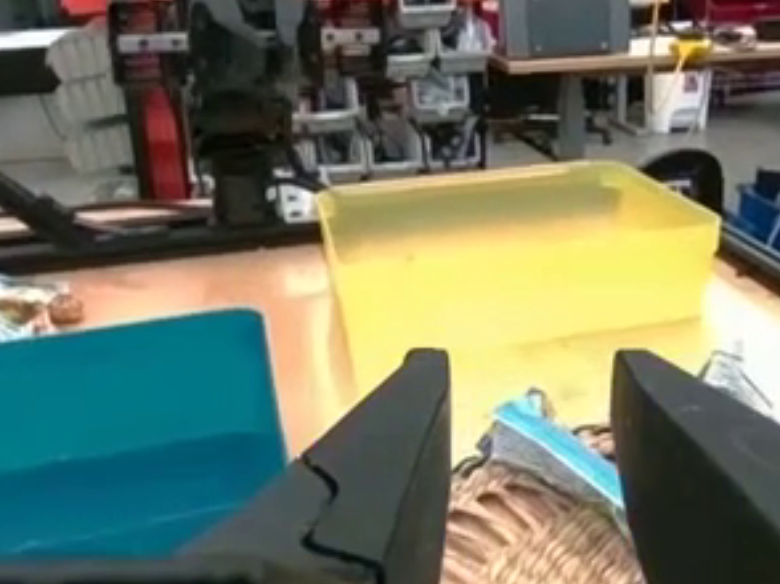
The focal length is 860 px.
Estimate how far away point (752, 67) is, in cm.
264.4
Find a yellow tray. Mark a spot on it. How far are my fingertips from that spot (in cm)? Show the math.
Where the fingertips would meet: at (534, 385), depth ≈ 10.9 cm
Yellow tray: at (502, 258), depth ≈ 52.4 cm
Ahead = object depth − fingertip depth = 52.4 − 10.9 = 41.5 cm
Right of the fingertips ≈ 2.1 cm
Down from the fingertips ≈ -0.6 cm
Total distance = √(ahead² + right² + down²) = √(41.5² + 2.1² + (-0.6)²) = 41.6 cm
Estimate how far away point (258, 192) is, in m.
0.748
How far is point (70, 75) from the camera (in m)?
2.896
